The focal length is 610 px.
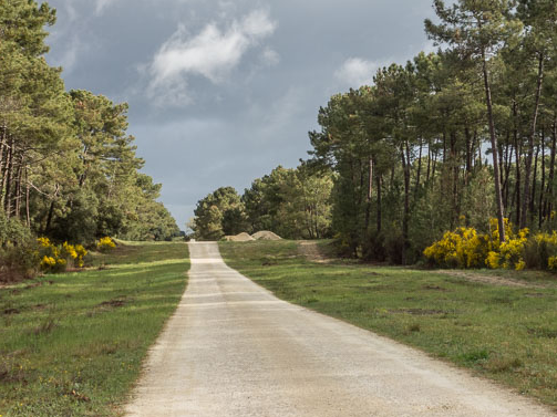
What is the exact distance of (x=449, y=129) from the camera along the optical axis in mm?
45742

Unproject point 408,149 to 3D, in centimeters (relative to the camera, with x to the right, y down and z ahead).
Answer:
(1173, -529, 5316)

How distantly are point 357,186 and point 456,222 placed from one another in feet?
72.2

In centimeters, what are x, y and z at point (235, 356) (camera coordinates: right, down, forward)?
(-62, 233, 1024)

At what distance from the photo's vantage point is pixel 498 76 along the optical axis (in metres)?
39.1

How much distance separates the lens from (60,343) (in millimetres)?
12772

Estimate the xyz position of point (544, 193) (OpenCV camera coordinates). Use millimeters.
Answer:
(20922, -1178, 45475)

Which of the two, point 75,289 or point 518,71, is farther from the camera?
point 518,71

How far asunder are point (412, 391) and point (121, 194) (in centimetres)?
6639

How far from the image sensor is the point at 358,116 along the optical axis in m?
52.3

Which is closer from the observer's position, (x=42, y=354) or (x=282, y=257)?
(x=42, y=354)

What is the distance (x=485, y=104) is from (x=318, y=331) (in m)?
32.9

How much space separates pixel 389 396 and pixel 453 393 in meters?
0.74

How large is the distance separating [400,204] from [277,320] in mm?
33738

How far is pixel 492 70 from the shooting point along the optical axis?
3761 cm

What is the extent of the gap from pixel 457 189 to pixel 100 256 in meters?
34.5

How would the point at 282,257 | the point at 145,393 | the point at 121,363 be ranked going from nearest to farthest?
the point at 145,393 → the point at 121,363 → the point at 282,257

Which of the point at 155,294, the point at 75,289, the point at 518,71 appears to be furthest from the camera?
the point at 518,71

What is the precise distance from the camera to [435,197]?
3954cm

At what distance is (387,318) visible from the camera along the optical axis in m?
14.3

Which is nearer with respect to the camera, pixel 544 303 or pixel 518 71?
pixel 544 303

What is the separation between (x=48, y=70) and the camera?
36422mm

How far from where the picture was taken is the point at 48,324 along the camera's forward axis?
15735 millimetres
